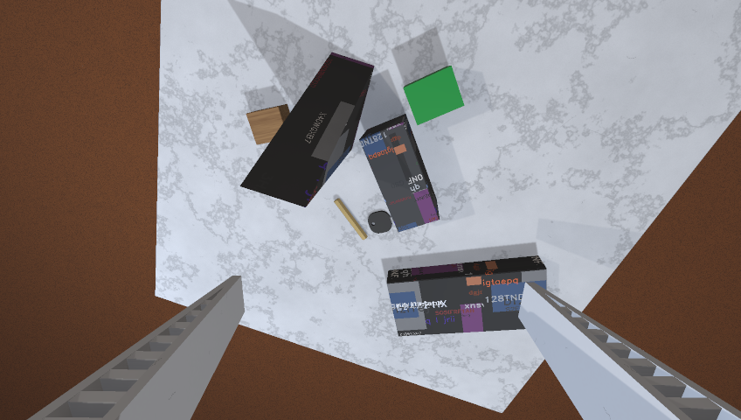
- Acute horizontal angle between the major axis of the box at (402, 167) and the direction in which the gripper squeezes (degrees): 65
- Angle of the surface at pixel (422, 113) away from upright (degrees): 90
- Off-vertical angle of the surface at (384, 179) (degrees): 90
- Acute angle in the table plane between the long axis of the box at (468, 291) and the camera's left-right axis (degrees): 12
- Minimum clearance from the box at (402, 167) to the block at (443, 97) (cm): 0.8
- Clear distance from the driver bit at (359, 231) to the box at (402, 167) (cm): 4.7
